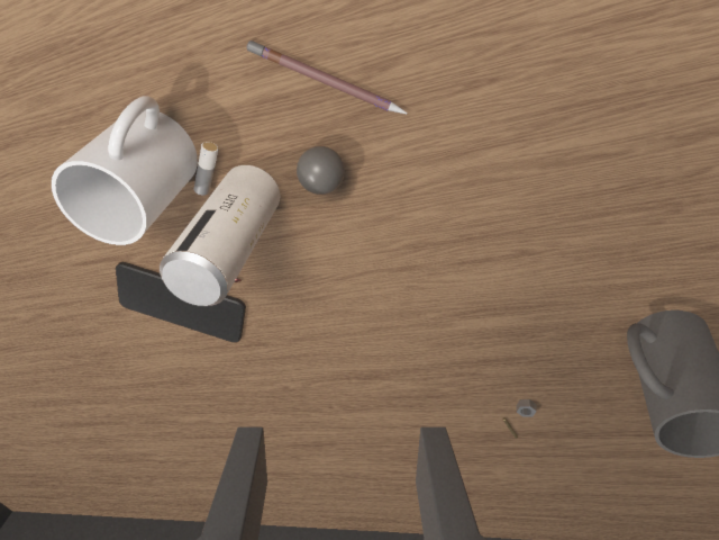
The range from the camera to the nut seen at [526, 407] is 23.5 inches.
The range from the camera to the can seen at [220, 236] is 15.5 inches.
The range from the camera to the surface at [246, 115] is 17.3 inches.
